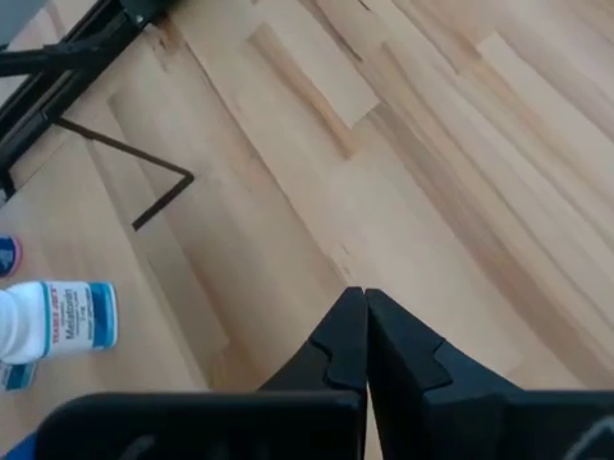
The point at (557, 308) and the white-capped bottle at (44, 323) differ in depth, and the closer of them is the white-capped bottle at (44, 323).
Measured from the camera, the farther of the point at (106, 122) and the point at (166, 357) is the point at (106, 122).
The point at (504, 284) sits 0.344m from the camera.
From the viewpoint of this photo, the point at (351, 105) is 0.426m away.
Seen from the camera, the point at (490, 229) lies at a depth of 0.355m.
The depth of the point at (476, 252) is 0.357m.
